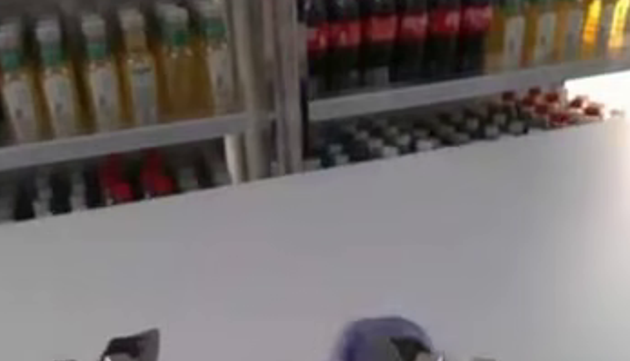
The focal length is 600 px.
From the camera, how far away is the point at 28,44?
98.6 centimetres

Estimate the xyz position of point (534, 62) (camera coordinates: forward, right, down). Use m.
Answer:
(1.348, 0.454, -0.247)

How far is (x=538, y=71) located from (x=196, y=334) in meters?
1.131

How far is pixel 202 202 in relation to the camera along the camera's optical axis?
57.7cm

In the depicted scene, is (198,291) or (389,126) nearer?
(198,291)

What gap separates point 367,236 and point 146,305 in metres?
0.193

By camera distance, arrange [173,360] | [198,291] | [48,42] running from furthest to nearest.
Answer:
1. [48,42]
2. [198,291]
3. [173,360]

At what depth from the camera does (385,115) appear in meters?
1.522

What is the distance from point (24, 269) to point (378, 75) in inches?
35.13

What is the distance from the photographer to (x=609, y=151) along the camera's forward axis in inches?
26.86

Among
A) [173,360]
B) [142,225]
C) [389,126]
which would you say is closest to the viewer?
[173,360]

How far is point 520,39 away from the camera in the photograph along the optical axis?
1.312 metres

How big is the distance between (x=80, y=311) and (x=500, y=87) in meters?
1.101

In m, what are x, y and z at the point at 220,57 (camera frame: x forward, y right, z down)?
(1.080, -0.173, -0.223)

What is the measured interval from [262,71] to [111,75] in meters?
0.264

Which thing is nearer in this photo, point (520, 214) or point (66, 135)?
point (520, 214)

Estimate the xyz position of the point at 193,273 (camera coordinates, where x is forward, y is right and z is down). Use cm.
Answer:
(45.7, -9.5, 7.2)

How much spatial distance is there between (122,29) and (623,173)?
2.566 ft

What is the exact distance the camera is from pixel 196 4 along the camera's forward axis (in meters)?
1.095

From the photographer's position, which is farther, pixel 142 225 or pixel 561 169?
pixel 561 169

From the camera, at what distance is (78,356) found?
0.362m

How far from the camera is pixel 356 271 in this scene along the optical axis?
46.1 centimetres

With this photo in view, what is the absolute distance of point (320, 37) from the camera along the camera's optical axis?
113.7 cm
